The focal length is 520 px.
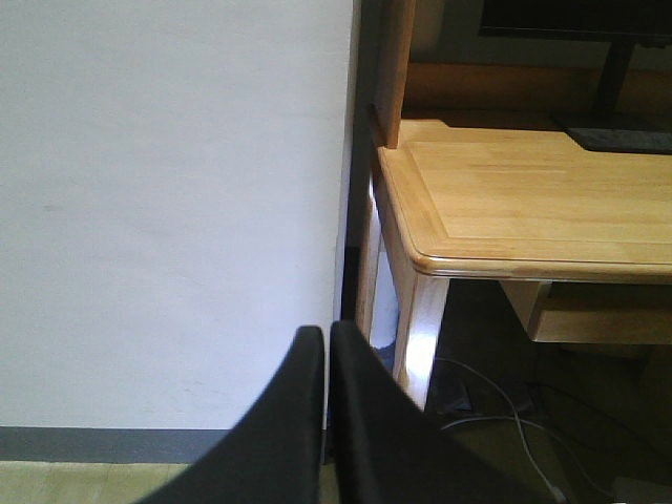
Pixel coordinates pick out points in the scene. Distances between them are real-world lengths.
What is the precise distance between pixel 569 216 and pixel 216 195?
0.466 m

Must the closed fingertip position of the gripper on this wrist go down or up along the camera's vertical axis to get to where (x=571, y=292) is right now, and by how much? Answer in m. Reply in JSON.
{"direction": "down", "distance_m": 0.036}

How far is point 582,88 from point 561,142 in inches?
8.03

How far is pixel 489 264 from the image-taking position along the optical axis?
0.528m

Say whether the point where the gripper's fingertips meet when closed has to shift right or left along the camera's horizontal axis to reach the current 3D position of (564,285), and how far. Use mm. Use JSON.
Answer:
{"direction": "right", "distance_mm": 259}

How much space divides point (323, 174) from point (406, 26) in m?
0.227

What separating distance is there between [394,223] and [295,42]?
0.278 meters

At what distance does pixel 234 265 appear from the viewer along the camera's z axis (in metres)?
0.819

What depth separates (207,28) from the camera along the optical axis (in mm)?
647

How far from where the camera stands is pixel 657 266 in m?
0.527

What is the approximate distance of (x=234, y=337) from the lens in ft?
2.930

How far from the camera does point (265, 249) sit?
0.809 m

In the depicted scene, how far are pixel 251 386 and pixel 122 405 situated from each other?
0.241m

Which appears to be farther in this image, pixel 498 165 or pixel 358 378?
pixel 498 165

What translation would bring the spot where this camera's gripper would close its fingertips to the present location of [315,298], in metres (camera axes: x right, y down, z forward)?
(-0.017, 0.082, 0.747)

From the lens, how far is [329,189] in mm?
768

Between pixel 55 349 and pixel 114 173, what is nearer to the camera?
pixel 114 173

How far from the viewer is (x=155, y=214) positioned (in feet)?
2.510

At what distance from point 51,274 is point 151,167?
0.251 metres

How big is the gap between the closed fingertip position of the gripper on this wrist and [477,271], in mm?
436

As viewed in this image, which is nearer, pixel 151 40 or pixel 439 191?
pixel 439 191

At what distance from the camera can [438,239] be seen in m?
0.502

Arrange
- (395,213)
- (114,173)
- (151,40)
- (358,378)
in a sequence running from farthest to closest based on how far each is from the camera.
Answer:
(114,173) > (151,40) > (395,213) > (358,378)

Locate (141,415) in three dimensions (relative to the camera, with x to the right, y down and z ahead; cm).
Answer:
(-34.6, 34.5, 98.6)

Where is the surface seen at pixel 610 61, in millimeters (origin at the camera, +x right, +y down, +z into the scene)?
(480, -287, 888)

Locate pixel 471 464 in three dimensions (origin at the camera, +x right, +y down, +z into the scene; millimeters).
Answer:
(19, 30, 68)

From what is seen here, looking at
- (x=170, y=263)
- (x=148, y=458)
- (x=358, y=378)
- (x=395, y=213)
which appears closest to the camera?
(x=358, y=378)
